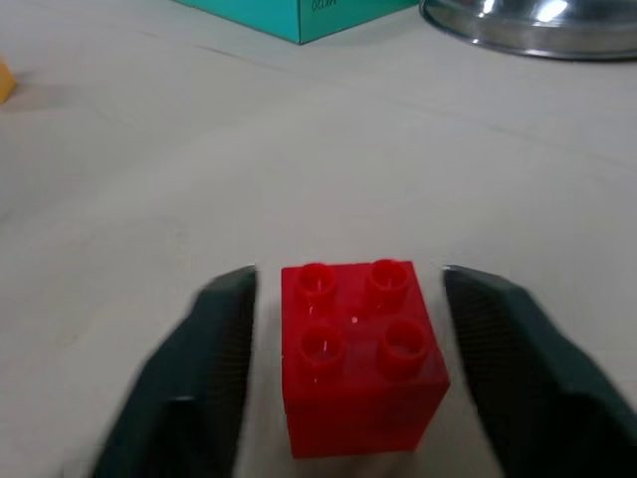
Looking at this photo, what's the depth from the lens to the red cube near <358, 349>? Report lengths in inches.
3.2
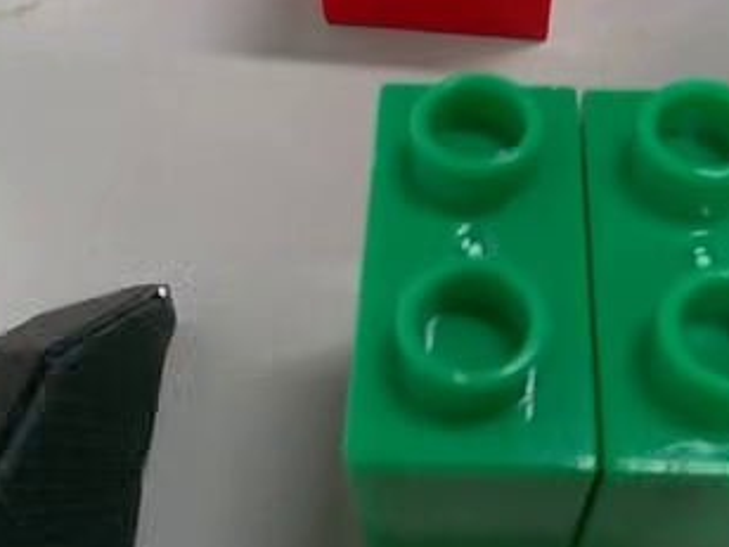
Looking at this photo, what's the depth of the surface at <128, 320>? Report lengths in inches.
3.4
